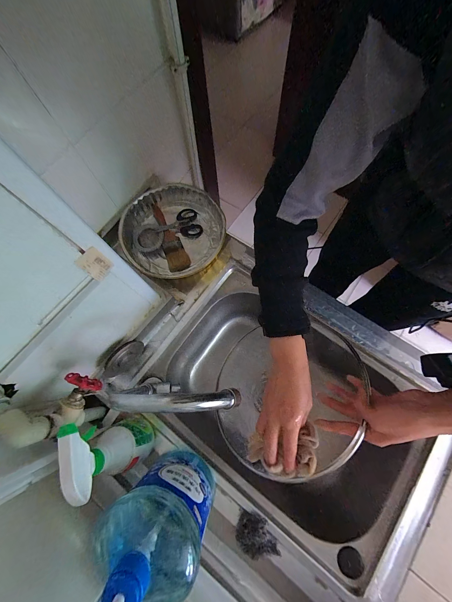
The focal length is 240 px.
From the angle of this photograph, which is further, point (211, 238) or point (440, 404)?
point (211, 238)

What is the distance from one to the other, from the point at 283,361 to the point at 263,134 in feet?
2.465

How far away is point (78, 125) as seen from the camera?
17.44 inches

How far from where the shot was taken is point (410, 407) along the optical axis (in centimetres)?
29.7

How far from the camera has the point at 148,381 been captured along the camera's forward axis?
487 millimetres

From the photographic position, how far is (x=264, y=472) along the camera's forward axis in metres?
0.361

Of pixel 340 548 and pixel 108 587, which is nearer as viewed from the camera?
pixel 108 587

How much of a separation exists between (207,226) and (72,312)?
0.389m

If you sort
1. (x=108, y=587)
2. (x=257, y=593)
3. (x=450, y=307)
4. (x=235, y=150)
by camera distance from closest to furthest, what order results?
(x=108, y=587), (x=257, y=593), (x=450, y=307), (x=235, y=150)

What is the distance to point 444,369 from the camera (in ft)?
1.023

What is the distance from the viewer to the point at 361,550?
389 mm

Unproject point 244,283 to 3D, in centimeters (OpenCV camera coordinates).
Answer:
(4.2, -4.2, 55.5)

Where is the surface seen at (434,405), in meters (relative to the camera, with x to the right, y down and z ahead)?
(0.255, 0.128, 0.288)

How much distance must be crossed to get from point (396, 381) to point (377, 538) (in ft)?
0.859

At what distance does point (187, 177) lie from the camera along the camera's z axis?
2.518ft

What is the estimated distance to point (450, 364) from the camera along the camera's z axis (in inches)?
12.21

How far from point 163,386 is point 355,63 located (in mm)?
488

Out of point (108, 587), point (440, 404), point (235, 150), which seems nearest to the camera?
point (108, 587)

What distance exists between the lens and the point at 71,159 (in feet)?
1.500

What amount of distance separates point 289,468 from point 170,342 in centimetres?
31.1

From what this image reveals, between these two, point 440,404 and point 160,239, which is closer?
point 440,404

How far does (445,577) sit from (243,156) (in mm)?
1074

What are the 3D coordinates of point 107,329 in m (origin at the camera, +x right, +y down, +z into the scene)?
(-0.205, 0.049, 0.407)
